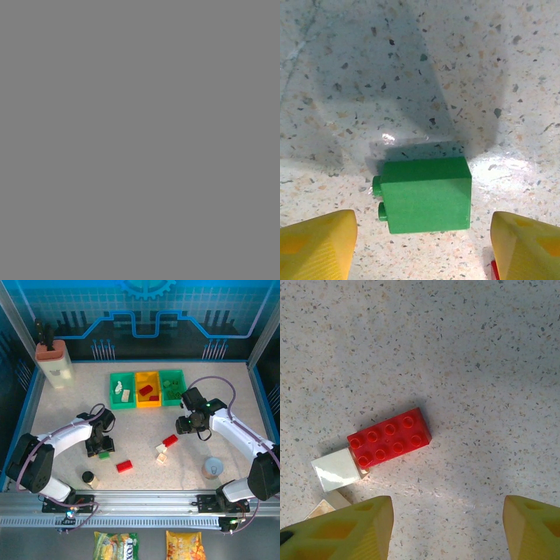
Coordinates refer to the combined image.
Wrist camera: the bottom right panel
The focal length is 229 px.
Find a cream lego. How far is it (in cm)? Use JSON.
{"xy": [335, 469], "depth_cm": 20.0}
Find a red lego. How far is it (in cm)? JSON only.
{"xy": [389, 437], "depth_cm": 18.8}
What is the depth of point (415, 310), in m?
0.189
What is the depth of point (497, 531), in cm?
21.4
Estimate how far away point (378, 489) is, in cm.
21.7
